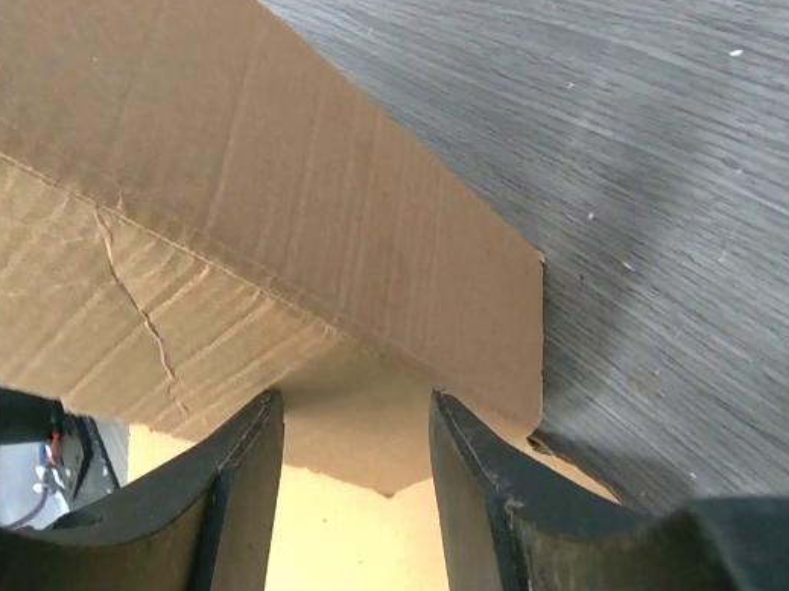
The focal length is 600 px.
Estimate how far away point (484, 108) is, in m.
0.230
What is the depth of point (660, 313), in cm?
17.9
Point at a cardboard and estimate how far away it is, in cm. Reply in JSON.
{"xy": [152, 218], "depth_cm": 10.0}
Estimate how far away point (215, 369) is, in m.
0.137
